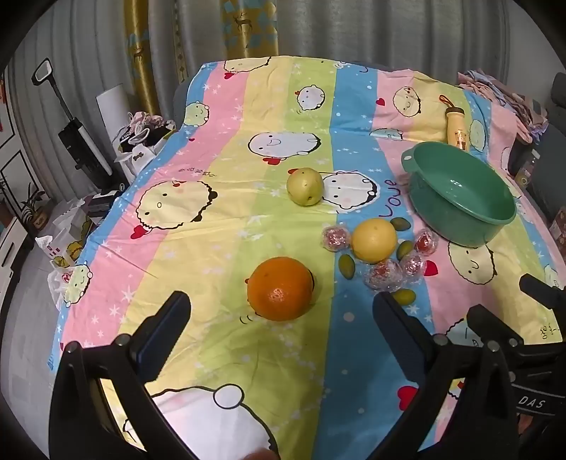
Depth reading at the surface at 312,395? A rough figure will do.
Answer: 0.15 metres.
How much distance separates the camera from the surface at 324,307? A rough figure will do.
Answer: 0.21 metres.
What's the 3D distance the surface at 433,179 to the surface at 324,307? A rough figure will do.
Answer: 0.32 metres.
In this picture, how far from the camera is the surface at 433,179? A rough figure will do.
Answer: 0.33 metres.
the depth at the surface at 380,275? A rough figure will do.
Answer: 0.20 metres.
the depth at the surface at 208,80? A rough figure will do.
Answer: 0.50 metres.
